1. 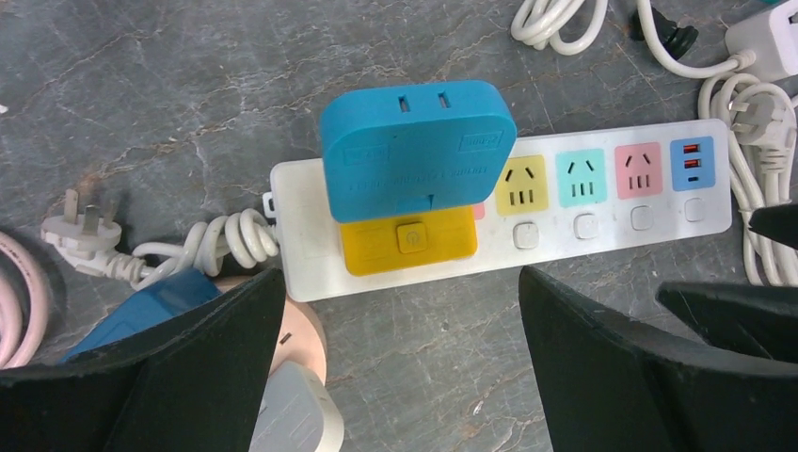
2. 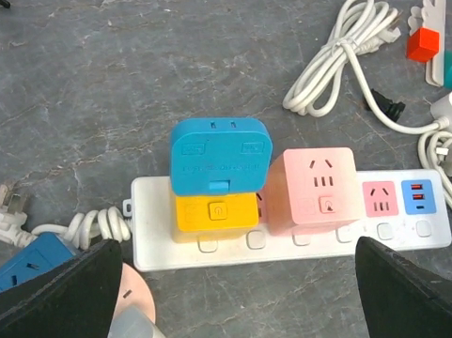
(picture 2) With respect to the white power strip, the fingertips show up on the right side of the frame.
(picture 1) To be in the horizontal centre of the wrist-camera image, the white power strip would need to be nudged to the left.
